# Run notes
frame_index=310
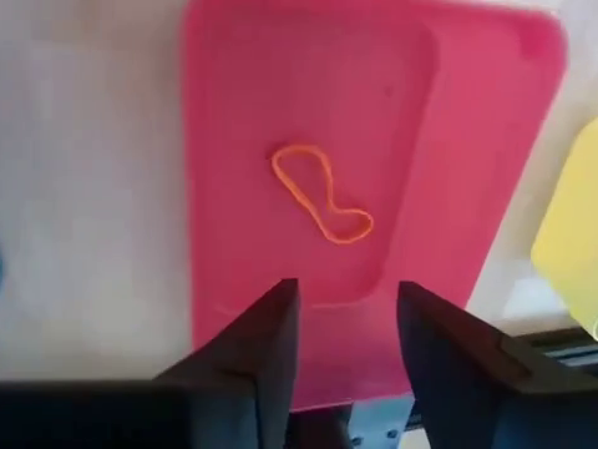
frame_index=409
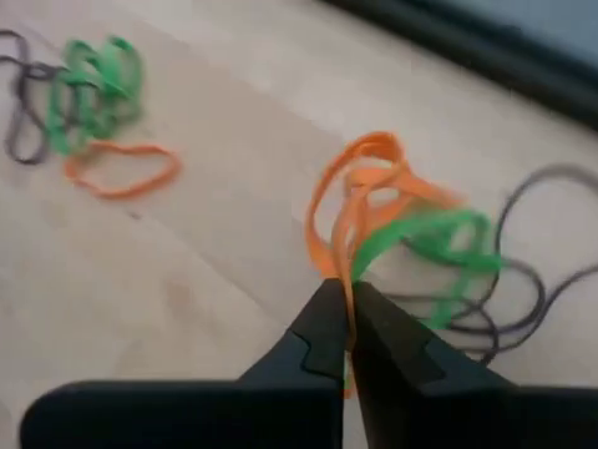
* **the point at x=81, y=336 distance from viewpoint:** 23.5 cm
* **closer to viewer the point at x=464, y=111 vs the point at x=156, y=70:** the point at x=464, y=111
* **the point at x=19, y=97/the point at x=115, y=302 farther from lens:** the point at x=19, y=97
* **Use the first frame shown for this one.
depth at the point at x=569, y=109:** 22.5 cm
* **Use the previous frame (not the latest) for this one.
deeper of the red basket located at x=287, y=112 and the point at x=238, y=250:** the point at x=238, y=250
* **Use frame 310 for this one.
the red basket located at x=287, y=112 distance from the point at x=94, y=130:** 8.5 cm
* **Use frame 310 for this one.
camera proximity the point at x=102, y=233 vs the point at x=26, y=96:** the point at x=26, y=96
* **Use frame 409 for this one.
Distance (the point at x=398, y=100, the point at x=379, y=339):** 16.6 cm
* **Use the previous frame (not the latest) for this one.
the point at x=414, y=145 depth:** 21.3 cm
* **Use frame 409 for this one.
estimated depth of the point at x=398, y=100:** 21.1 cm
